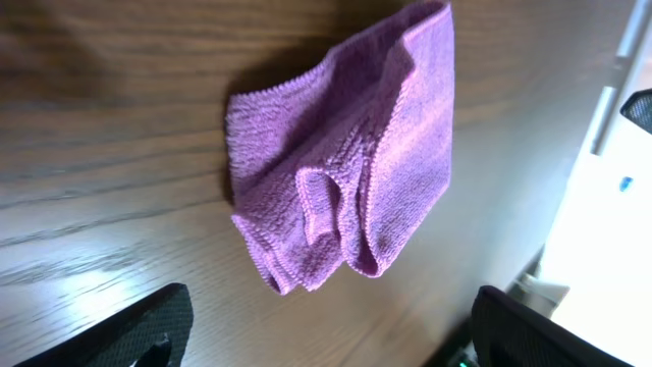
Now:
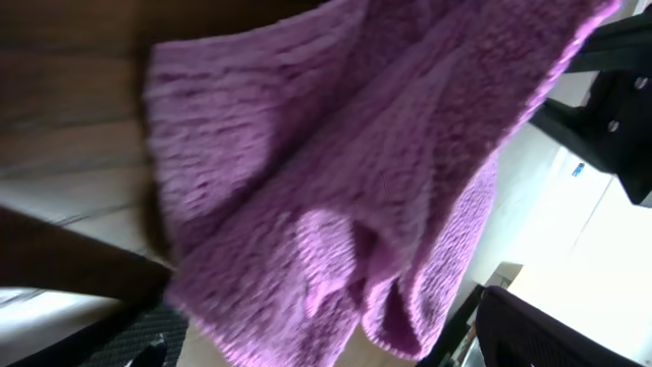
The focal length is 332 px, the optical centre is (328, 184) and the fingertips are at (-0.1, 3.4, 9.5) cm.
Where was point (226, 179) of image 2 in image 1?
[261, 157]
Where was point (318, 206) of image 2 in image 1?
[303, 167]
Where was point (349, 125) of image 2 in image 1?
[325, 130]
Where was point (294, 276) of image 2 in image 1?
[295, 206]
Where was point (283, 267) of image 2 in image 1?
[289, 200]
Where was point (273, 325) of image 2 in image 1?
[283, 228]
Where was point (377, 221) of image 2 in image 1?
[328, 172]
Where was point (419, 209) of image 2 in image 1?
[350, 167]
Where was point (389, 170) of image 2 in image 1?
[336, 149]
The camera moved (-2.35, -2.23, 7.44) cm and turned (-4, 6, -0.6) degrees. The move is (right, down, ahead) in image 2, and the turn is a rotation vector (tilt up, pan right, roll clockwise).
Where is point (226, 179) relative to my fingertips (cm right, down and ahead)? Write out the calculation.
Same point in image 1: (261, 157)
Lens distortion: small
Corrected for the turn = (261, 157) rotated by (4, -6, 0.6) degrees = (224, 131)
Disparity in y = 131 - 179 = -48 px
Pixels from centre = 131 - 184 = -53 px
Depth = (focal length * move down - pixels from centre * move ahead) / disparity = (332 * (-2.23) - (-53) * 7.44) / (-48) = (-740.36 - (-394.32)) / (-48) = -346.04 / (-48) = 7.2 cm
Right of the camera = (x - centre x) * depth / focal length = (226 - 328) * 7.2 / 332 = -2.2 cm
Down from the camera = (y - centre y) * depth / focal length = (179 - 184) * 7.2 / 332 = -0.1 cm
From the fingertips = (right, down, depth) - fingertips = (-2.2, -0.1, 7.2) - (-0.1, 3.4, 9.5) = (-2.1, -3.5, -2.3) cm
If I closed now, would that point be between the fingertips? no
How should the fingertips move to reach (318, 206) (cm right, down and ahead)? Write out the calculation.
Same point in image 1: (303, 167)
Lens distortion: small
Corrected for the turn = (303, 167) rotated by (4, -6, 0.6) degrees = (268, 143)
Disparity in y = 143 - 206 = -63 px
Pixels from centre = 143 - 184 = -41 px
Depth = (focal length * move down - pixels from centre * move ahead) / disparity = (332 * (-2.23) - (-41) * 7.44) / (-63) = (-740.36 - (-305.04)) / (-63) = -435.32 / (-63) = 6.9 cm
Right of the camera = (x - centre x) * depth / focal length = (318 - 328) * 6.9 / 332 = -0.2 cm
Down from the camera = (y - centre y) * depth / focal length = (206 - 184) * 6.9 / 332 = 0.5 cm
From the fingertips = (right, down, depth) - fingertips = (-0.2, 0.5, 6.9) - (-0.1, 3.4, 9.5) = (-0.1, -2.9, -2.6) cm
If I closed now, would that point be between the fingertips? no
